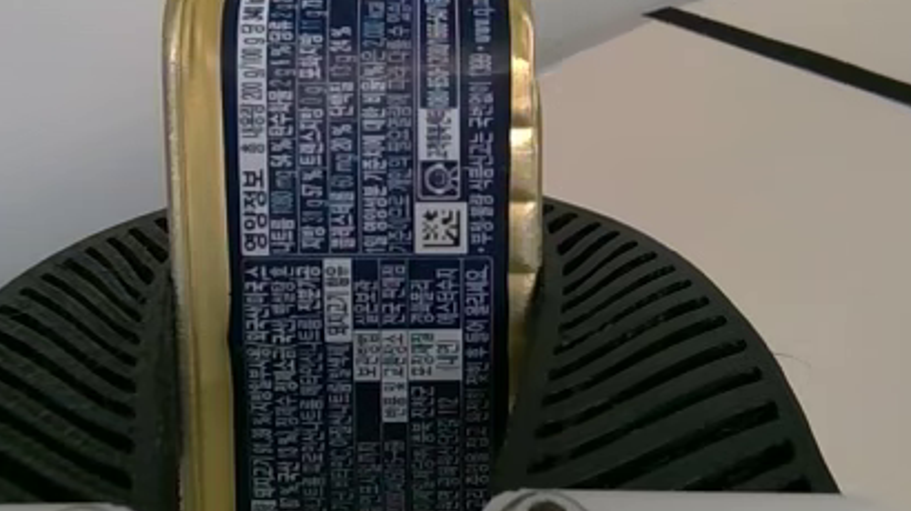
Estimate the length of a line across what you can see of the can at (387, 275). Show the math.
Actual span ≈ 4.4 cm
Opposite edges: (174, 284), (536, 269)
Apparent span = √((536 - 174)² + (284 - 269)²) = 362 px
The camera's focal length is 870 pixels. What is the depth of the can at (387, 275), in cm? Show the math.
Depth = focal length · actual span / apparent span = 870 · 4.4 / 362 = 10.6 cm
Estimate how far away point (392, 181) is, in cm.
10.5
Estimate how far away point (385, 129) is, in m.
0.10
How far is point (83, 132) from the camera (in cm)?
39.5
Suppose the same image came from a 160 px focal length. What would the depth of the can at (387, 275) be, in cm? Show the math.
Depth = focal length · actual span / apparent span = 160 · 4.4 / 362 = 1.9 cm
